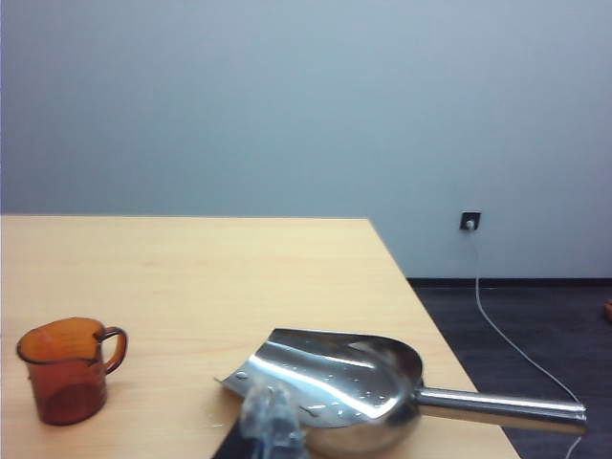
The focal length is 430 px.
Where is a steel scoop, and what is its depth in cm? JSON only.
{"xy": [356, 387], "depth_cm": 34.5}
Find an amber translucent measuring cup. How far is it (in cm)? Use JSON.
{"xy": [60, 351], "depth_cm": 34.0}
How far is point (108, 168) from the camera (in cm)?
177.3
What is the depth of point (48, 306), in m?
0.48
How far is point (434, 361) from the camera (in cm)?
41.9
